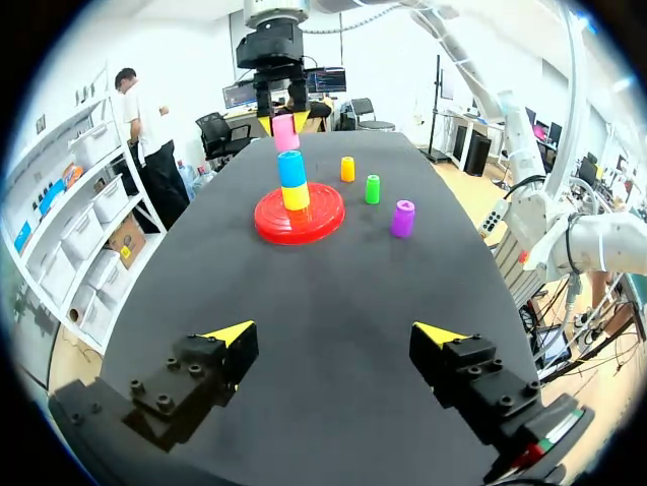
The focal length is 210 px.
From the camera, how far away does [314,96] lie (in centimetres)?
258.5

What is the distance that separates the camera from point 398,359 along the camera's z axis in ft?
0.660

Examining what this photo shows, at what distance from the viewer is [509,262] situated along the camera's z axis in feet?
1.431

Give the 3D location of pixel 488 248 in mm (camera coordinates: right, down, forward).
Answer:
(298, 9, 306)

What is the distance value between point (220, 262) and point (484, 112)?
0.771 m

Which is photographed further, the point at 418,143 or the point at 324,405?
the point at 418,143

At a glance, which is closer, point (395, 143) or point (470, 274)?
point (470, 274)

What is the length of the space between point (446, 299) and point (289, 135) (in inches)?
12.89

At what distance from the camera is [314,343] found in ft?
0.745

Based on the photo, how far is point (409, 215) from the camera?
31.6 cm

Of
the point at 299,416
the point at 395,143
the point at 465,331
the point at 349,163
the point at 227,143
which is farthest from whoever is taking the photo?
the point at 227,143

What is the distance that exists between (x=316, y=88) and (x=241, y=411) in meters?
3.261

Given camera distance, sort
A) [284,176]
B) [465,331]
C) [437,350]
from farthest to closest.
[284,176]
[465,331]
[437,350]

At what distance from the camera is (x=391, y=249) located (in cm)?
32.6

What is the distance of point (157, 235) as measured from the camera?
1.386m

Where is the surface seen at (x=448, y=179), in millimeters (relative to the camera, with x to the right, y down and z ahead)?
(1409, -732, 2060)

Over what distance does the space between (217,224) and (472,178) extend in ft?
9.114

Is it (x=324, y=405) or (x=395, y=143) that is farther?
(x=395, y=143)

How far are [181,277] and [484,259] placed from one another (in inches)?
20.74

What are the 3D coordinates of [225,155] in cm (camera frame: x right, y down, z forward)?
(-110.5, -98.9, 209.3)

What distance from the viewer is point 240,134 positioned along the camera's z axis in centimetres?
268.1

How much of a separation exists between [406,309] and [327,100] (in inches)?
111.98

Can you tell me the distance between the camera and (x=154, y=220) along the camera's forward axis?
134.6 cm
